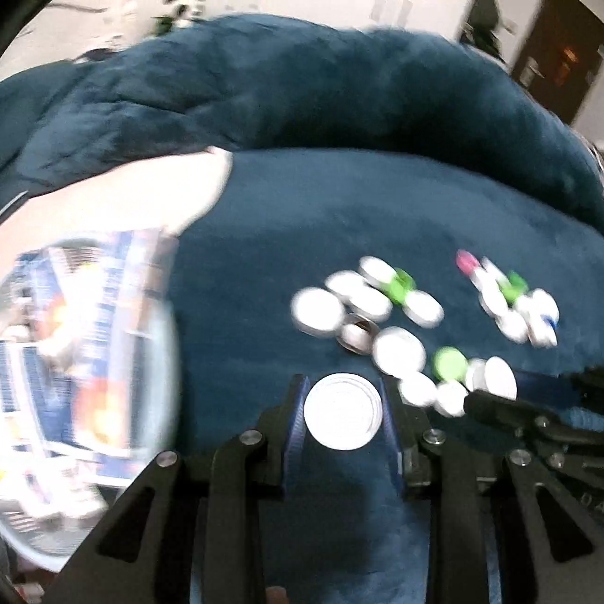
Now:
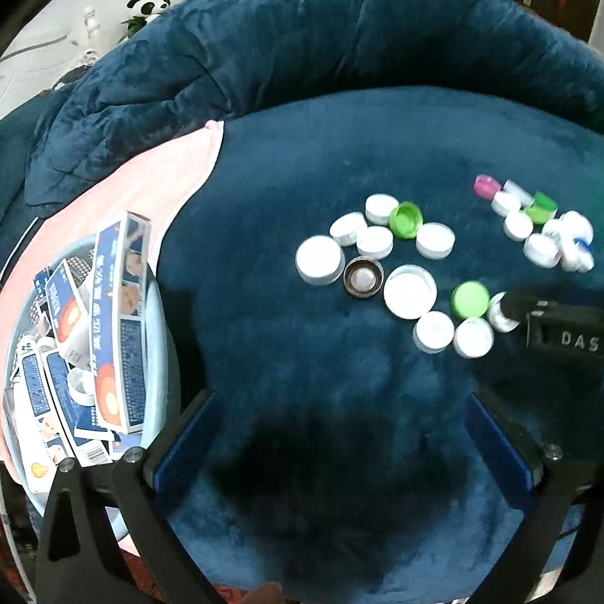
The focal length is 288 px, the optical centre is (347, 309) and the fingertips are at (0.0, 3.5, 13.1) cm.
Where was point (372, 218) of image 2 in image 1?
[366, 279]
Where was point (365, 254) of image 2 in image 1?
[360, 312]
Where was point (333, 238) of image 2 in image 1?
[333, 292]
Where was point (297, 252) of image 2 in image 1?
[295, 299]
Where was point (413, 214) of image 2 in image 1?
[405, 281]
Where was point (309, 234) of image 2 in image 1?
[306, 283]
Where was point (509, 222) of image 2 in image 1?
[485, 297]
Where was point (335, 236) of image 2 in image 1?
[334, 291]
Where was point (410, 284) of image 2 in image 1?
[398, 345]
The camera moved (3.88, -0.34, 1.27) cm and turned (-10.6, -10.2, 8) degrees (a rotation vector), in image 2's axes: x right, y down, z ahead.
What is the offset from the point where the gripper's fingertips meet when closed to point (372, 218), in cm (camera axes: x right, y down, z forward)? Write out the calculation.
Same point in image 1: (366, 279)
Lens distortion: small
Without the rotation = (366, 279) rotated by (10.6, 10.2, -8) degrees = (412, 216)
Parallax in x = 412 − 372 = 40 px
Pixels from centre = 412 − 347 = 65 px
Depth = (focal length × move right − pixels from centre × move ahead) / parallax = (288 × 3.88 − 65 × 1.27) / 40 = (1117.44 − 82.55) / 40 = 1034.89 / 40 = 25.9 cm
Right of the camera ≈ 2.4 cm
Down from the camera ≈ -8.6 cm
From the fingertips = (right, down, depth) − fingertips = (2.4, -8.6, 25.9) − (0.0, 3.5, 13.1) = (2.4, -12.1, 12.8) cm
Would the fingertips close on that exact spot? no
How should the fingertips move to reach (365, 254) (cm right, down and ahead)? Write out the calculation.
Same point in image 1: (360, 312)
Lens distortion: small
Without the rotation = (360, 312) rotated by (10.6, 10.2, -8) degrees = (409, 252)
Parallax in x = 409 − 365 = 44 px
Pixels from centre = 409 − 347 = 62 px
Depth = (focal length × move right − pixels from centre × move ahead) / parallax = (288 × 3.88 − 62 × 1.27) / 44 = (1117.44 − 78.74) / 44 = 1038.7 / 44 = 23.6 cm
Right of the camera = (x − centre x) × depth / focal length = (365 − 347) × 23.6 / 288 = 1.5 cm
Down from the camera = (y − centre y) × depth / focal length = (254 − 309) × 23.6 / 288 = -4.5 cm
From the fingertips = (right, down, depth) − fingertips = (1.5, -4.5, 23.6) − (0.0, 3.5, 13.1) = (1.5, -8.0, 10.5) cm
Would the fingertips close on that exact spot? no
